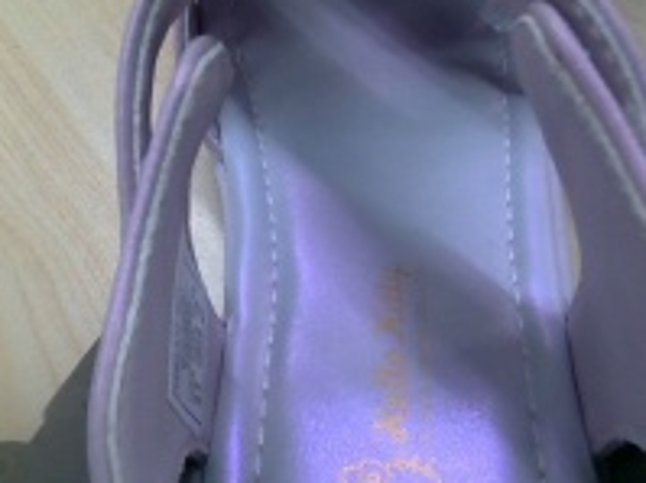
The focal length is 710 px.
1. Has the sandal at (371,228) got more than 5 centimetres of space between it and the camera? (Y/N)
Y
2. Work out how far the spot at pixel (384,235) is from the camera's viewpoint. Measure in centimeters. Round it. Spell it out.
eleven centimetres
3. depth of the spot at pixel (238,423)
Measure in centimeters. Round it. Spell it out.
nine centimetres
